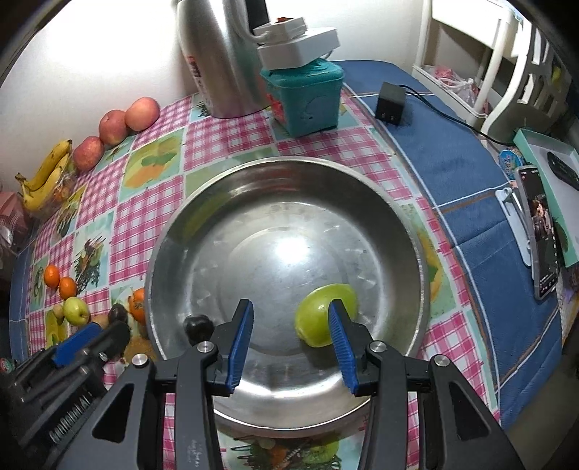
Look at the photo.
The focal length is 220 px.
line length the small dark fruit at (x=197, y=325) to the bowl at (x=253, y=202) - 5.0 inches
farther item, the green fruit at (x=318, y=314) vs pixel (x=345, y=280) - pixel (x=345, y=280)
proximity winner pixel (x=261, y=397) vs the bowl at (x=253, y=202) - pixel (x=261, y=397)
distance camera to the small dark fruit at (x=197, y=325) - 6.4 inches
farther item, pixel (x=256, y=334) vs pixel (x=408, y=102) - pixel (x=408, y=102)
pixel (x=459, y=330) vs pixel (x=334, y=432) farther - pixel (x=459, y=330)
